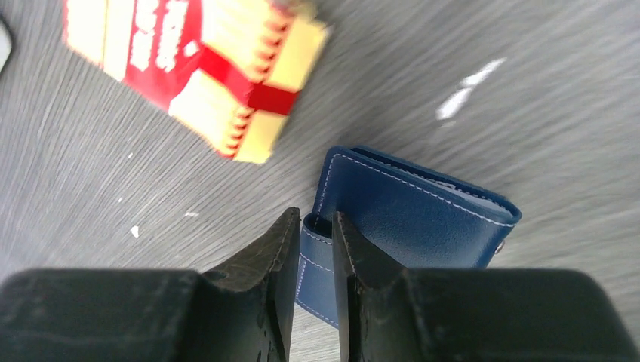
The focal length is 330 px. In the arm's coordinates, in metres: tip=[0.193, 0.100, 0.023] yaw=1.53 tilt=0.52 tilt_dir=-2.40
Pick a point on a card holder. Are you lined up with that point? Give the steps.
Card holder: at (436, 222)
Where the gripper would land: (319, 213)
Gap right in the picture ≈ 0.052 m
Gap up in the picture ≈ 0.012 m (measured parallel to the ground, though from here the point appears below the landing spot)
Picture right, in the arm's axes = (cos(yaw), sin(yaw)) = (cos(1.53), sin(1.53)) = (0.041, 0.999)
Picture up, in the arm's axes = (-sin(yaw), cos(yaw)) = (-0.999, 0.041)
Move = gap right × picture right + gap up × picture up = 0.052 × (0.041, 0.999) + 0.012 × (-0.999, 0.041) = (-0.010, 0.052) m
New position = tip + move = (0.193, 0.100) + (-0.010, 0.052) = (0.183, 0.152) m
Distance to move = √((-0.010)² + 0.052²) = 0.053 m
Lined up (within 0.02 m)? 0.053 ≥ 0.02, so no
